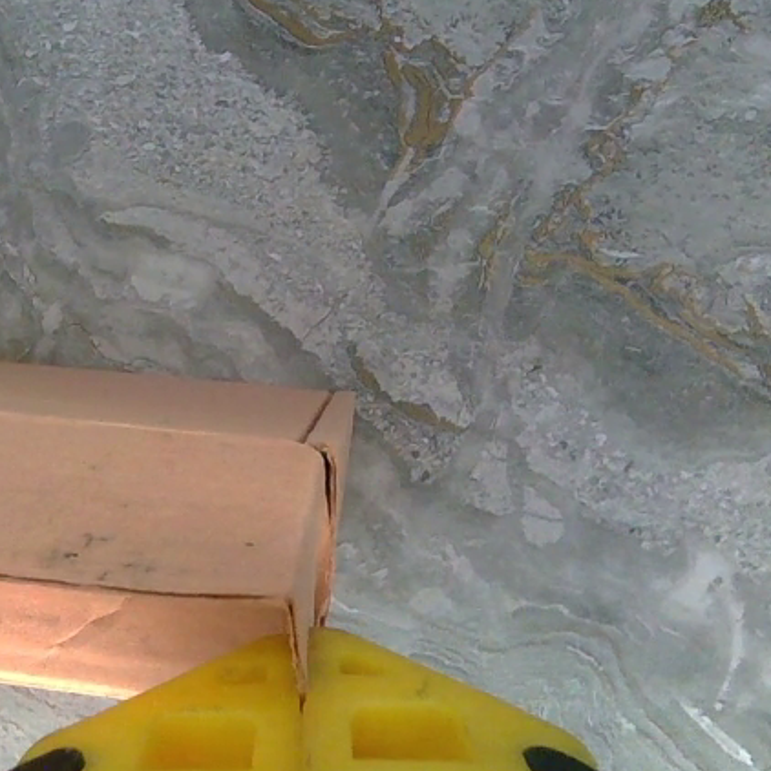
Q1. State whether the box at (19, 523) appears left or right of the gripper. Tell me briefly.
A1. That's left.

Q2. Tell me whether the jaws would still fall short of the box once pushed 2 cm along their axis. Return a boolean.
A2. false

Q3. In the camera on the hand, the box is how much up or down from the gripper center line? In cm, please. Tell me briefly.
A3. I'd say 1.7 cm up.

